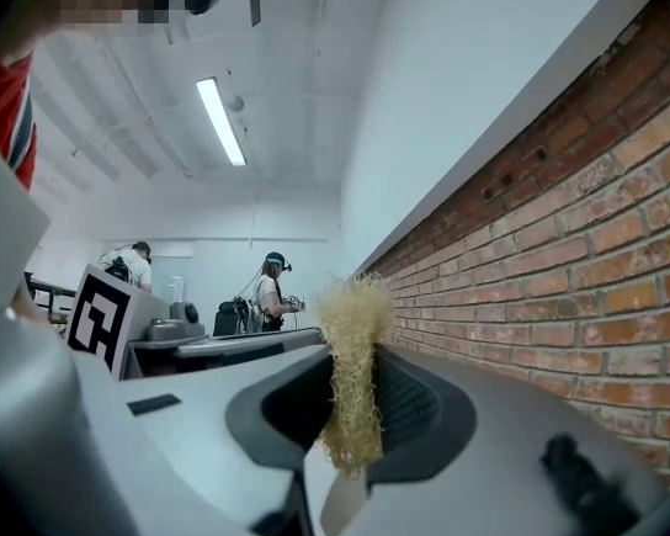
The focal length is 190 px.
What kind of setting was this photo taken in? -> It was taken indoors, in a room with a white ceiling and a brick wall.
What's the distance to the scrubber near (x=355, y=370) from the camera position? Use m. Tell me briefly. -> In this image, the depth of the scrubber near (x=355, y=370) is roughly 0.10 m.
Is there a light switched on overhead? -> Yes, a long light on the ceiling is lit.
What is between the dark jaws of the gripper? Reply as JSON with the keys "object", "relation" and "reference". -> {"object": "yellowish fibrous scrubber", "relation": "between", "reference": "dark gripper jaws"}
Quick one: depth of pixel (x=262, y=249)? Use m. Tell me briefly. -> Pixel (x=262, y=249) has a depth from the camera of 2.83 m.
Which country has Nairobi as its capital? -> Kenya
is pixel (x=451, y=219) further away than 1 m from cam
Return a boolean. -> False
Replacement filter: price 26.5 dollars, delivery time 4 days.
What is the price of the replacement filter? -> The replacement filter costs 26.5 dollars.
